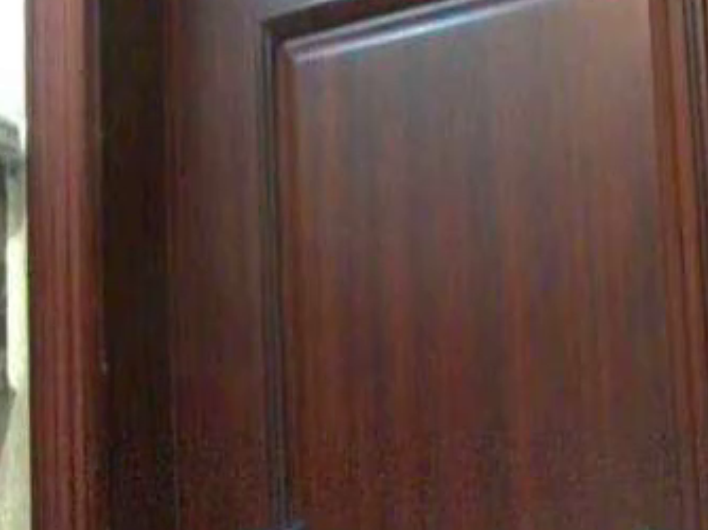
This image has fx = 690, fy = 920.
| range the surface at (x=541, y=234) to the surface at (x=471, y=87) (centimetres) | 13.2 |
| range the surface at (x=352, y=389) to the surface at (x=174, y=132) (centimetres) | 30.8 |
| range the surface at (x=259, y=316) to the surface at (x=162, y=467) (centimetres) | 16.0 |
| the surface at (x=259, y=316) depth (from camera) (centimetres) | 75.7 |
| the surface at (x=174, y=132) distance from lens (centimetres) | 81.9 |
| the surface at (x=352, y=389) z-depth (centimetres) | 70.8 |
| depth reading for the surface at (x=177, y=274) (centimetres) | 79.9 |
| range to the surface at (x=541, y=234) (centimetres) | 64.0 |
